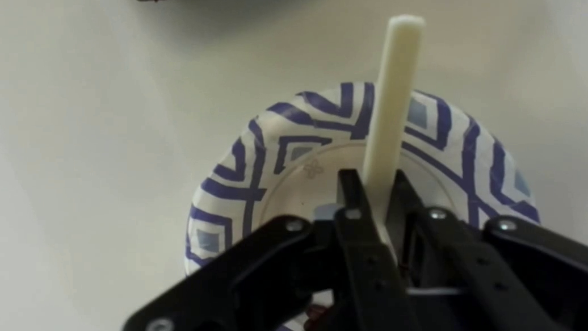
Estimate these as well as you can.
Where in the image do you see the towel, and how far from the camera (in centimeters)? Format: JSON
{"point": null, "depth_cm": null}
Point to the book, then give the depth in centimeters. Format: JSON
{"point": null, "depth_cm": null}
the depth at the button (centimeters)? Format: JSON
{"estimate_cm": null}
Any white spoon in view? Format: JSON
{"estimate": true}
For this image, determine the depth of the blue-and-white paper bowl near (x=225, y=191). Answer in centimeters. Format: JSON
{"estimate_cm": 17.5}
